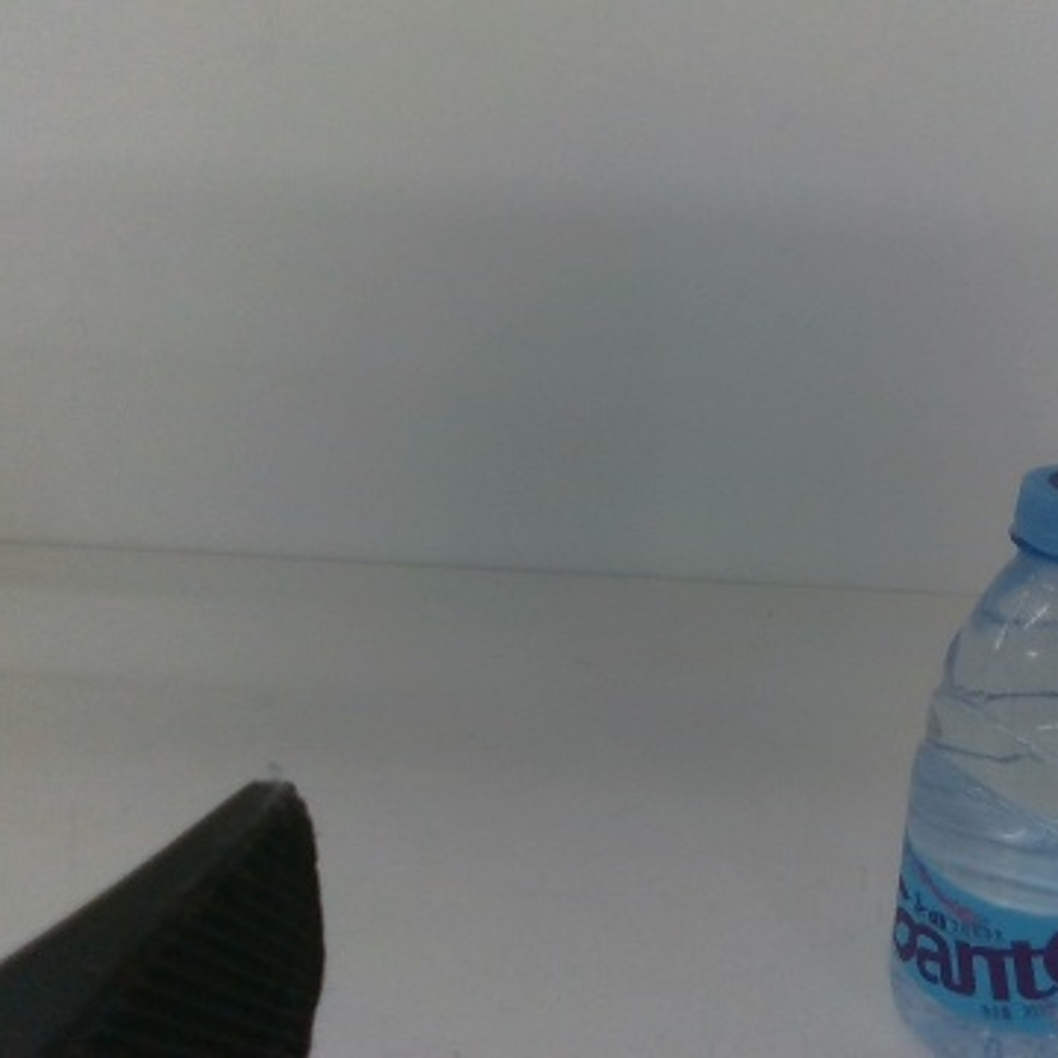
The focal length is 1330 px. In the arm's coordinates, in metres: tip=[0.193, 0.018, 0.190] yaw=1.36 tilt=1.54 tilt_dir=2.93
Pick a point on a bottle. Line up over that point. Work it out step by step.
Bottle: pixel (1044, 753)
Spot straight below the gripper: below the picture
Error right in the picture: about 0.094 m
Error up in the picture: about 0.184 m
Picture right, in the arm's axes = (cos(yaw), sin(yaw)) = (cos(1.36), sin(1.36)) = (0.209, 0.978)
Picture up, in the arm's axes = (-sin(yaw), cos(yaw)) = (-0.978, 0.209)
Move = error right * picture right + error up * picture up = 0.094 * (0.209, 0.978) + 0.184 * (-0.978, 0.209) = (-0.160, 0.130) m
New position = tip + move = (0.193, 0.018) + (-0.160, 0.130) = (0.033, 0.148) m
Length of the move = sqrt((-0.160)^2 + 0.130^2) = 0.206 m
Already lined up (within 0.02 m)? 0.206 >= 0.02, so no
